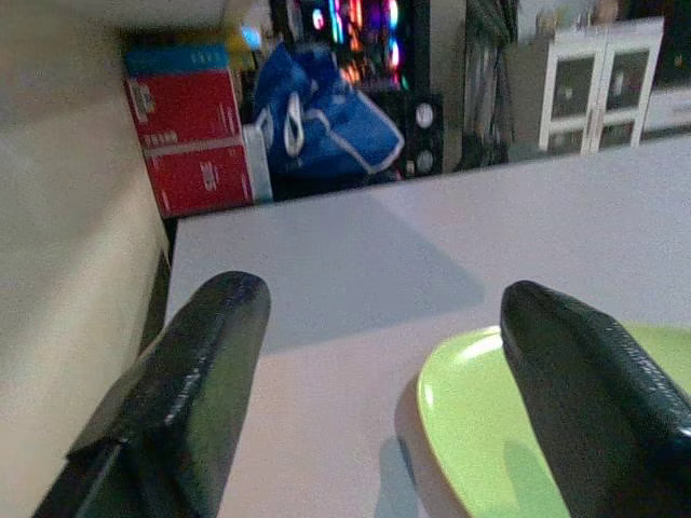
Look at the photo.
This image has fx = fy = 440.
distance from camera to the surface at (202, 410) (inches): 2.5
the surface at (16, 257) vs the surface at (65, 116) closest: surface at (16, 257)
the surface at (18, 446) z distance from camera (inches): 7.8
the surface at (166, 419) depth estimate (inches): 2.3
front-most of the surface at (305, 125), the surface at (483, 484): surface at (483, 484)
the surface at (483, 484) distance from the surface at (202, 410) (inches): 7.8
